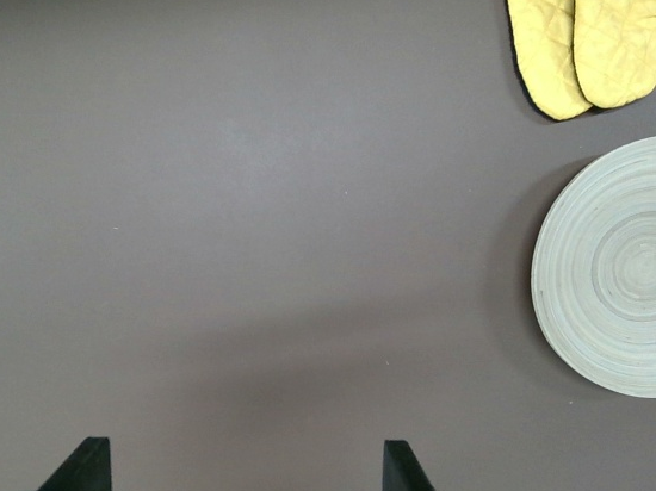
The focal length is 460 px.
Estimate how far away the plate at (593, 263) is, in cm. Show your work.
Actual span ≈ 25.8 cm
Edges: (593, 162), (593, 380)
Span in the image = 380 - 162 = 218 px
Depth = focal length · actual span / span in the image = 460 · 25.8 / 218 = 54.4 cm
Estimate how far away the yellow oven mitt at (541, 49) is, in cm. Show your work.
Actual span ≈ 5.9 cm
Edges: (516, 54), (572, 45)
Span in the image = √((572 - 516)² + (54 - 45)²) = 57 px
Depth = focal length · actual span / span in the image = 460 · 5.9 / 57 = 47.6 cm
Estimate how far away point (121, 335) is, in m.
0.570
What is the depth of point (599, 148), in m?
0.540
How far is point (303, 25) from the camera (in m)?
0.527
